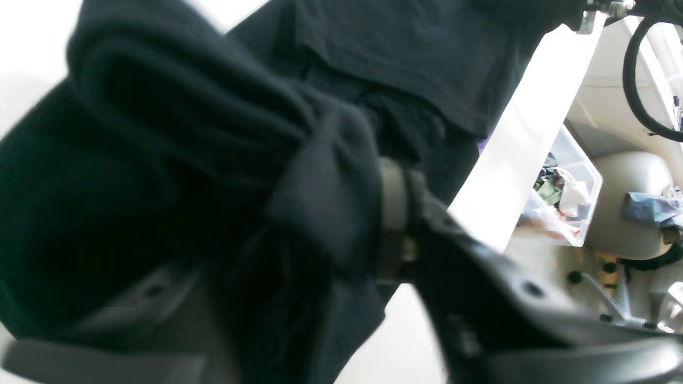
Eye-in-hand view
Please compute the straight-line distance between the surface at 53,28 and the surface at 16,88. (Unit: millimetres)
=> 34 millimetres
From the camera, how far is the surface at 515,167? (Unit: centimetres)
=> 30.4 centimetres
